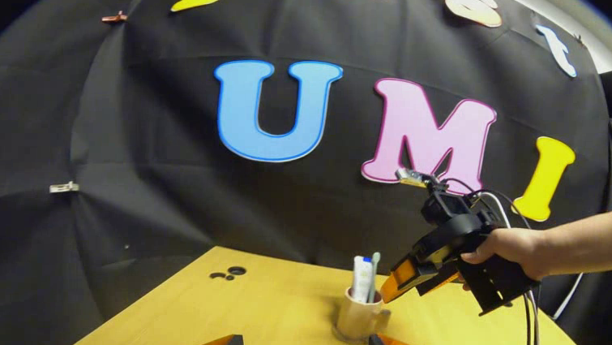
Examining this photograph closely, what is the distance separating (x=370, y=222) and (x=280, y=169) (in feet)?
0.952

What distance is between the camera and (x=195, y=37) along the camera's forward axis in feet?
2.050

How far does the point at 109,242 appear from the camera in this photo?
578 mm

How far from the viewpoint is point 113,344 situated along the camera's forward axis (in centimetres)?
24.9

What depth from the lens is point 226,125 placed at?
25.76 inches

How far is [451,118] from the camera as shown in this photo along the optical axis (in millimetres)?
617

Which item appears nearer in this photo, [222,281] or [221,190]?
[222,281]

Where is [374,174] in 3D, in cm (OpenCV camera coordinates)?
(17.7, 0.1, 65.4)

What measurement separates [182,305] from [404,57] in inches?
34.32

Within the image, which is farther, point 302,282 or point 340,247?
point 340,247

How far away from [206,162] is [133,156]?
0.767ft

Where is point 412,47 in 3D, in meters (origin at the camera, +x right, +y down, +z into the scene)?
(0.286, -0.415, 0.613)

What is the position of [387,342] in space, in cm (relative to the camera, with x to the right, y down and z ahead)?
(5.0, 11.1, 11.6)

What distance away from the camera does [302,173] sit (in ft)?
2.201

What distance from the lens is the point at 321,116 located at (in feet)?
2.097

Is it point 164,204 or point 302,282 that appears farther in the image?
point 164,204

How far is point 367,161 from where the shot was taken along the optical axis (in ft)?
2.141

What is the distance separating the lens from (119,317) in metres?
0.327

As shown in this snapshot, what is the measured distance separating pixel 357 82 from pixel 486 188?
48.9 centimetres

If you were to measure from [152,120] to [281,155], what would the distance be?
1.314 ft

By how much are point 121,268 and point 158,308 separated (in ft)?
1.064
